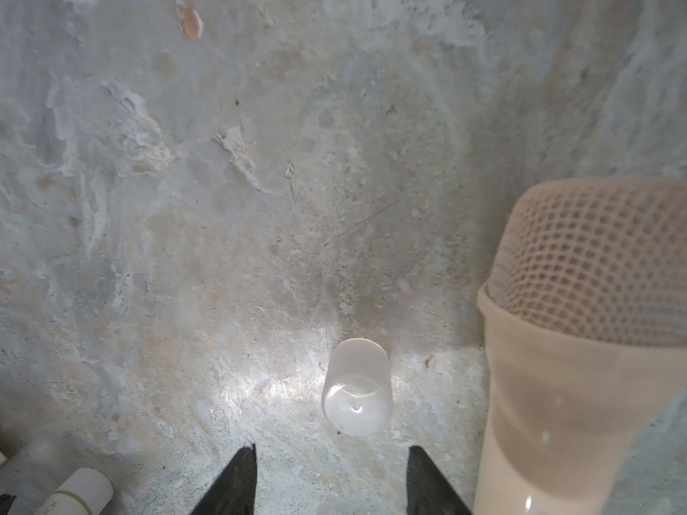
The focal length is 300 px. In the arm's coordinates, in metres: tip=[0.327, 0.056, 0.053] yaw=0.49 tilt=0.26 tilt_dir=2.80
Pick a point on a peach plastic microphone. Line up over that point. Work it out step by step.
Peach plastic microphone: at (602, 292)
Spot straight below the gripper: (329, 427)
Offset right in the image ≈ 0.062 m
Offset up in the image ≈ 0.057 m
Image right, in the arm's axes = (cos(yaw), sin(yaw)) = (cos(0.49), sin(0.49)) = (0.882, 0.471)
Image up, in the arm's axes = (-sin(yaw), cos(yaw)) = (-0.471, 0.882)
Move = offset right · image right + offset up · image up = 0.062 · (0.882, 0.471) + 0.057 · (-0.471, 0.882) = (0.028, 0.079) m
Target = tip + move = (0.327, 0.056) + (0.028, 0.079) = (0.355, 0.135) m
Distance to move = √(0.028² + 0.079²) = 0.084 m
Lined up already (within 0.02 m)? 0.084 ≥ 0.02, so no
